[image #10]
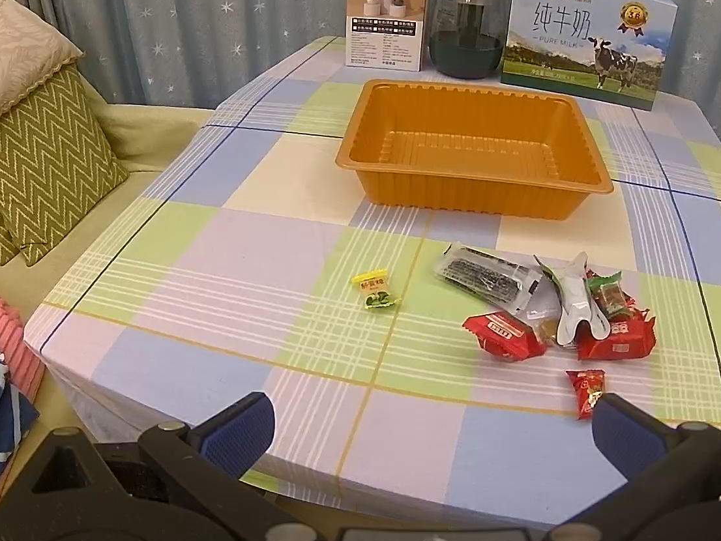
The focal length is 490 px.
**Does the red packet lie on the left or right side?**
right

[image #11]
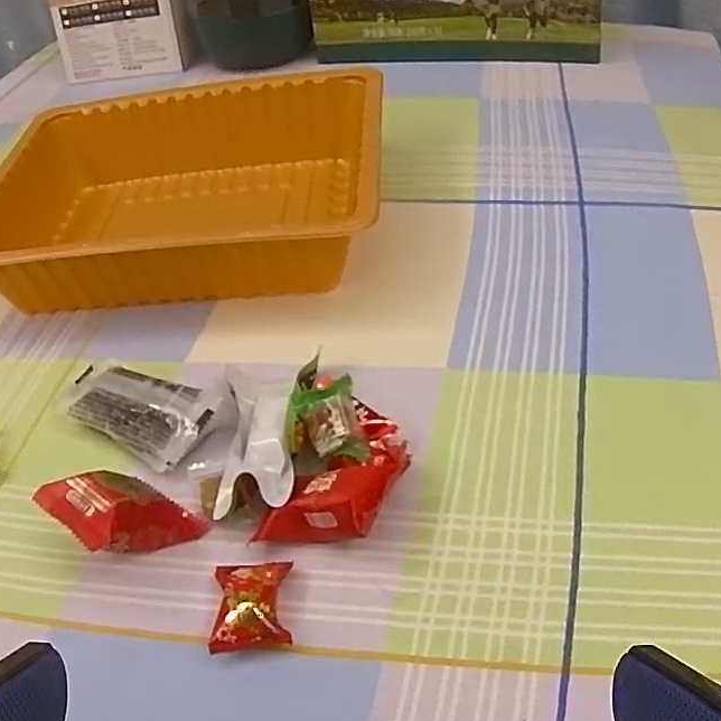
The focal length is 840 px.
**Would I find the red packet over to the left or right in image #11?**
left

